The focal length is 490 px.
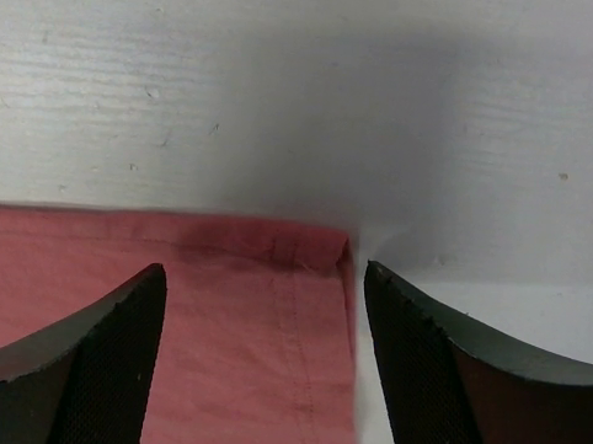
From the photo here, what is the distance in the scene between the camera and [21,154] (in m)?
0.14

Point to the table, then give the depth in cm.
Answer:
(236,22), 11.0 cm

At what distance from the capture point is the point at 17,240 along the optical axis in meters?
0.16

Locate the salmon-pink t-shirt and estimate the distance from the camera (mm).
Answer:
[15,256], 163 mm

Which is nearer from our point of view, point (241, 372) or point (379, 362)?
point (379, 362)

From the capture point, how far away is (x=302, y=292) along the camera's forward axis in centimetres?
15.8

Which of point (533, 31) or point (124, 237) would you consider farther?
point (124, 237)

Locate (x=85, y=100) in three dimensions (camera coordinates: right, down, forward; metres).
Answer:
(-0.057, -0.033, 0.126)

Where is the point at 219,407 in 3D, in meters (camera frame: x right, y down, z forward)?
(-0.032, 0.078, 0.204)

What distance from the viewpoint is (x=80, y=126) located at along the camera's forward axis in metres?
0.13

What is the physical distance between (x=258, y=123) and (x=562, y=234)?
3.51 inches

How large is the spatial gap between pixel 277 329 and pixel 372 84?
0.09m

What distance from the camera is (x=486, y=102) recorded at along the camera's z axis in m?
0.12

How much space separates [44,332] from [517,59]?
0.377 ft

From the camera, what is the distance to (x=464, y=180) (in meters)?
0.13

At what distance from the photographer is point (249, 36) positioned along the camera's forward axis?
4.40 inches

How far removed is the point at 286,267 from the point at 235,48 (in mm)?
68

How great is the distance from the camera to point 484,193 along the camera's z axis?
13.2cm

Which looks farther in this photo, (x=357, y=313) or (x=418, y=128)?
(x=357, y=313)
